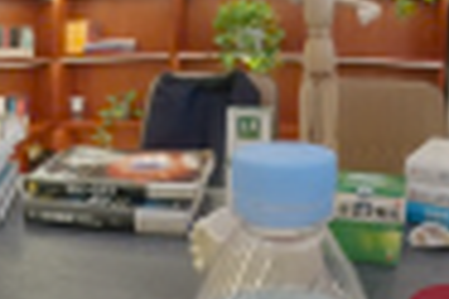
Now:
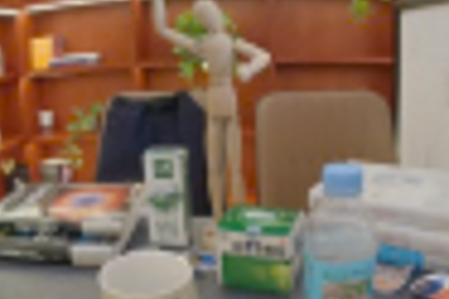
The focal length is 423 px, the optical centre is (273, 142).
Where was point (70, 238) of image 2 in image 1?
[132, 202]
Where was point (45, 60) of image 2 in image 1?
[79, 44]
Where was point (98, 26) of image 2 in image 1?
[136, 13]
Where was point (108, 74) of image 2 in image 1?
[144, 62]
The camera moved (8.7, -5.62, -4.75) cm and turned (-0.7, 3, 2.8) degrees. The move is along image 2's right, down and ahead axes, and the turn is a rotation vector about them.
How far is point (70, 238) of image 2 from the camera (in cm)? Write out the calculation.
Match in image 1: (132, 202)
Lens distortion: too large to triangulate
Estimated depth ≈ 52.0 cm
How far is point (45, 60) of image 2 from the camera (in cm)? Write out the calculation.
Match in image 1: (79, 44)
Lens distortion: too large to triangulate
Estimated depth ≈ 235.1 cm
